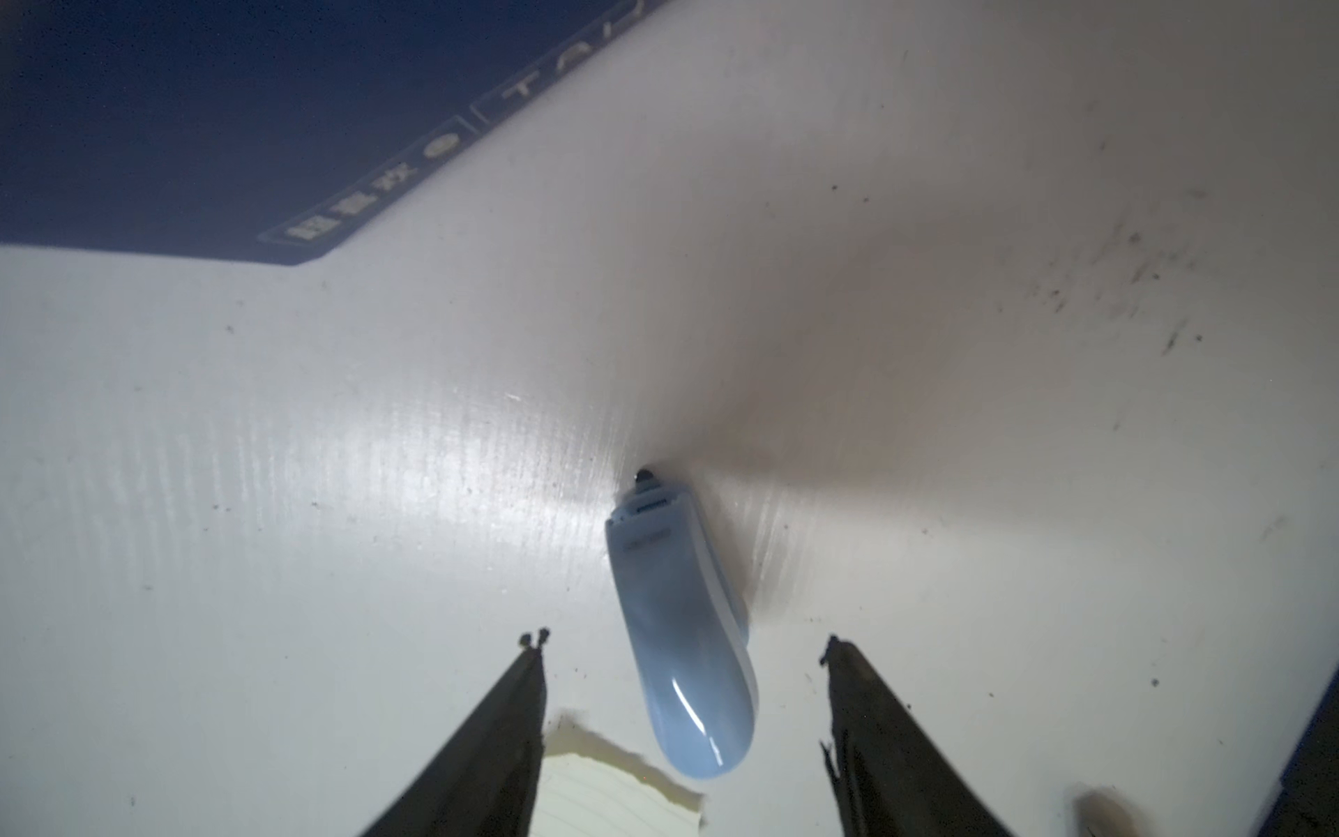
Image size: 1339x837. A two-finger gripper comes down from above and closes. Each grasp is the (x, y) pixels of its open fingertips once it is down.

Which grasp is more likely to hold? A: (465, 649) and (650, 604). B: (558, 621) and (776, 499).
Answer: B

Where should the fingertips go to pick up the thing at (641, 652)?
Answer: [[592, 623], [755, 554]]

